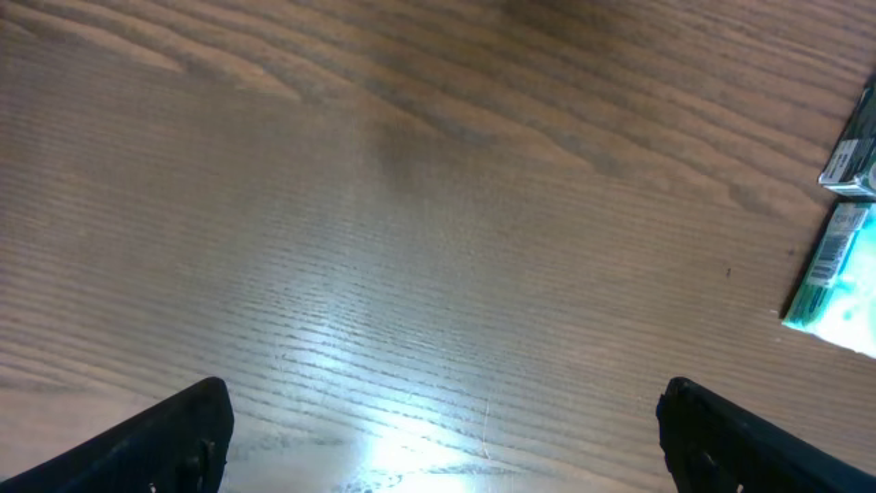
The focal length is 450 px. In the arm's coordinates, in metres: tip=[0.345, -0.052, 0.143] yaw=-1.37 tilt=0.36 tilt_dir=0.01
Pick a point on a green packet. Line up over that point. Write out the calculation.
Green packet: at (831, 312)
Going straight down, the gripper lands at: (420, 279)
Error right in the picture ≈ 0.218 m
Error up in the picture ≈ -0.013 m
Picture right, in the arm's axes = (cos(yaw), sin(yaw)) = (cos(-1.37), sin(-1.37)) = (0.199, -0.980)
Picture up, in the arm's axes = (-sin(yaw), cos(yaw)) = (0.980, 0.199)
Move = error right × picture right + error up × picture up = 0.218 × (0.199, -0.980) + (-0.013) × (0.980, 0.199) = (0.031, -0.216) m
Goal = tip + move = (0.345, -0.052) + (0.031, -0.216) = (0.376, -0.268) m
Distance to move = √(0.031² + (-0.216)²) = 0.218 m
Already lined up (within 0.02 m)? 0.218 ≥ 0.02, so no
